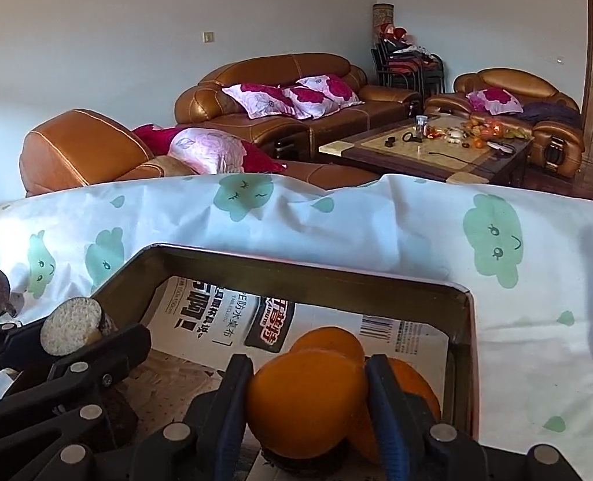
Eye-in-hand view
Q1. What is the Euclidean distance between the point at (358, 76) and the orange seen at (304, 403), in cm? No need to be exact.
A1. 377

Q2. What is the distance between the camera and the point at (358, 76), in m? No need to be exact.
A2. 3.37

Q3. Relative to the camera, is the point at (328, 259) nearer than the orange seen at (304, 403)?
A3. nope

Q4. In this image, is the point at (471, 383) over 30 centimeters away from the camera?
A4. nope

